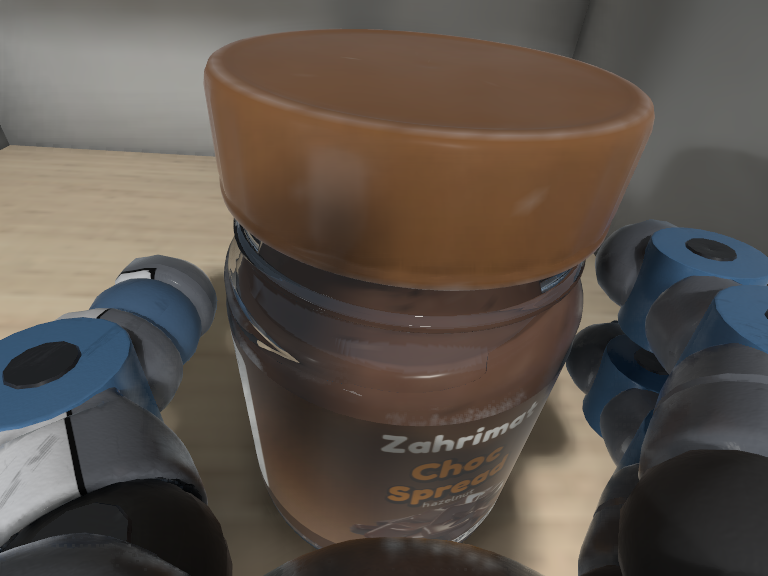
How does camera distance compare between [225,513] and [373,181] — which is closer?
[373,181]

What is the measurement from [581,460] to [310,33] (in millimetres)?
150

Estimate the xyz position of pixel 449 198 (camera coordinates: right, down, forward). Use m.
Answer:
(0.007, -0.010, 0.048)

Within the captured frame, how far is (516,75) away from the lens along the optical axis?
0.071 meters

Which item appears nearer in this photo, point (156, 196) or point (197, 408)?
point (197, 408)

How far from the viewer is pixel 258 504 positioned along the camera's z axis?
0.127 m

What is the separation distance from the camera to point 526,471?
0.141 meters

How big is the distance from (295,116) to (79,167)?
12.48 inches

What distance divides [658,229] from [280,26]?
0.264m

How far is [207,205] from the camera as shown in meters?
0.262

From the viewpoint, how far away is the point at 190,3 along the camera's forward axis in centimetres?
26.1

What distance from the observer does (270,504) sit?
12.7cm

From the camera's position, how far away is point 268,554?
11.7cm

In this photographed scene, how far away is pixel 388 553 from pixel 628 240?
0.086 meters

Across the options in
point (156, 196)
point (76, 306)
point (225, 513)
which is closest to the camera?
point (225, 513)

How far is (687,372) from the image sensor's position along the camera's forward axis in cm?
6.4

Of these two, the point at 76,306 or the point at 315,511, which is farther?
the point at 76,306

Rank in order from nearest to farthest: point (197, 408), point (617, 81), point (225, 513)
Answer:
1. point (617, 81)
2. point (225, 513)
3. point (197, 408)

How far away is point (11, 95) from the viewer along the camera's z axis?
290 millimetres

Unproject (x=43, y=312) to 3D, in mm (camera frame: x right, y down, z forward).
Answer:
(-144, 10, 182)

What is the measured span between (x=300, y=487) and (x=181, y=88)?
29.1cm

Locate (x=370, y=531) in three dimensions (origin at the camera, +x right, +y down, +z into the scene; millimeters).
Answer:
(-3, 55, 96)

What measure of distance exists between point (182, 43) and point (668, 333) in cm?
31.3
